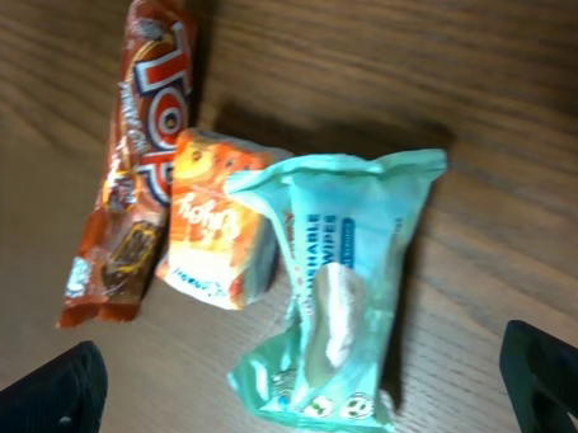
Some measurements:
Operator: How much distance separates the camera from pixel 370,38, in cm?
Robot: 17.5
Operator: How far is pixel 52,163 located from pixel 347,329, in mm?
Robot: 224
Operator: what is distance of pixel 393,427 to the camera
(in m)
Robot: 0.176
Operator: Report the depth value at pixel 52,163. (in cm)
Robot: 26.6
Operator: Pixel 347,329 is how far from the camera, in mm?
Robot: 147
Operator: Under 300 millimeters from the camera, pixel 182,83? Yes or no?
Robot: Yes
